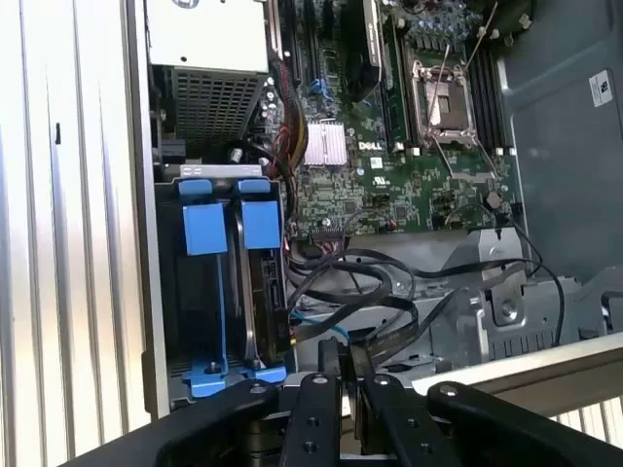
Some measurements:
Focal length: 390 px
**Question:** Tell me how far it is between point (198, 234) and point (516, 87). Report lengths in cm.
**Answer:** 43.4 cm

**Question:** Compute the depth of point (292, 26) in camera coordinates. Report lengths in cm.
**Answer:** 37.6 cm

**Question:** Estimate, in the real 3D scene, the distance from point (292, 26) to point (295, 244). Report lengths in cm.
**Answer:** 21.4 cm

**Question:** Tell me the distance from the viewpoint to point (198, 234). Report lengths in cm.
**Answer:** 20.0 cm

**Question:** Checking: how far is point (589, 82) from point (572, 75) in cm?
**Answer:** 2.1 cm

